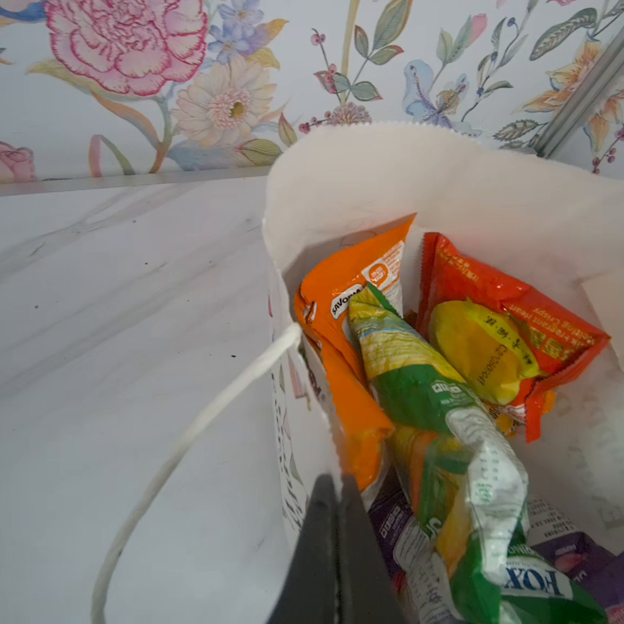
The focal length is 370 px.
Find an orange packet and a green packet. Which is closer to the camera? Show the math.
Orange packet: at (564, 340), depth ~ 15.8 cm
Green packet: at (459, 469), depth ~ 11.9 cm
Comparison: 11.9 < 15.8
Answer: green packet
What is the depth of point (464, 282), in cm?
18.0
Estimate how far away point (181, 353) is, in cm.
38.8
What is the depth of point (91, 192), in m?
0.458
